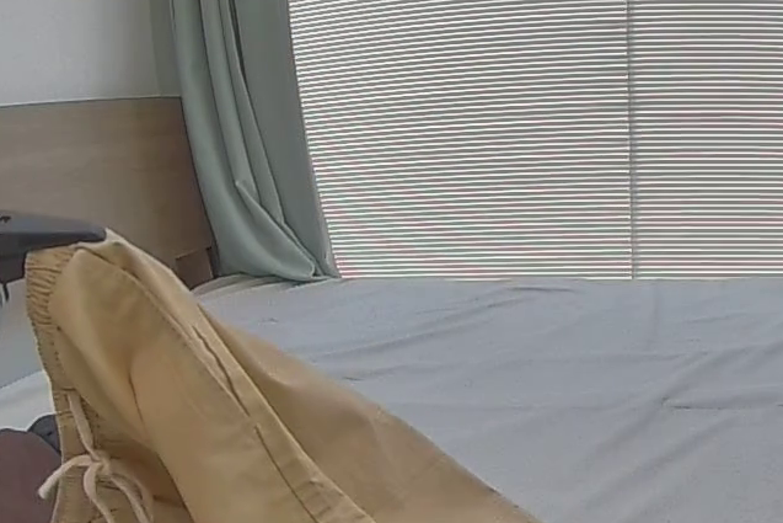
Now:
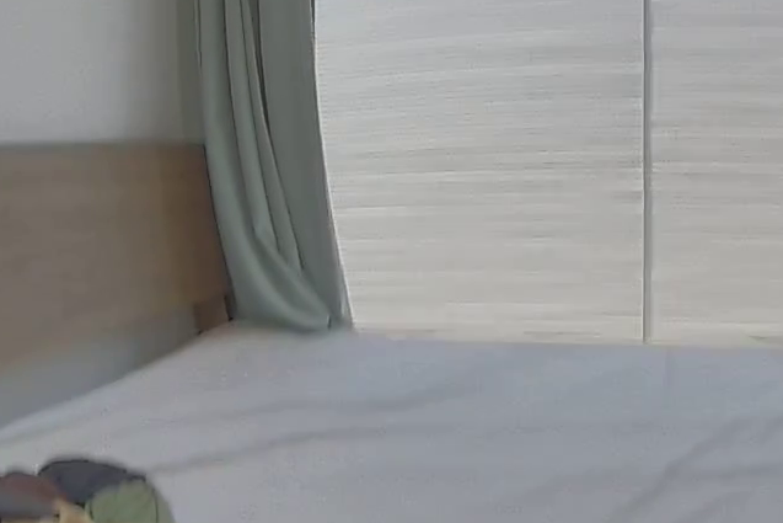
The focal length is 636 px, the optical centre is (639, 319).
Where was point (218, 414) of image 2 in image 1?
hidden
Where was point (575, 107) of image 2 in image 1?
[558, 51]
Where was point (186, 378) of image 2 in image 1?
hidden
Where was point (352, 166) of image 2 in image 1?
[333, 117]
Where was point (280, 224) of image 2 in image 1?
[263, 178]
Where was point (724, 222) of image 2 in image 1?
[710, 164]
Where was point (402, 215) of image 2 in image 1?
[385, 165]
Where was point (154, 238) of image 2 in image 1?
[136, 197]
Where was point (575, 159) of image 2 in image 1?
[559, 103]
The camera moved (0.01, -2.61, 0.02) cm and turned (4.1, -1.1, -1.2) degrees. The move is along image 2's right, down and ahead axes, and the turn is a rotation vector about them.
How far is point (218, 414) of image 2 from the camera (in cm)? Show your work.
In image 1: hidden, so can't triangulate
Estimated depth ≈ 93.2 cm
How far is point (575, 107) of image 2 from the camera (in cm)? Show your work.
In image 1: (558, 51)
Lens distortion: too large to triangulate
Estimated depth ≈ 149.3 cm
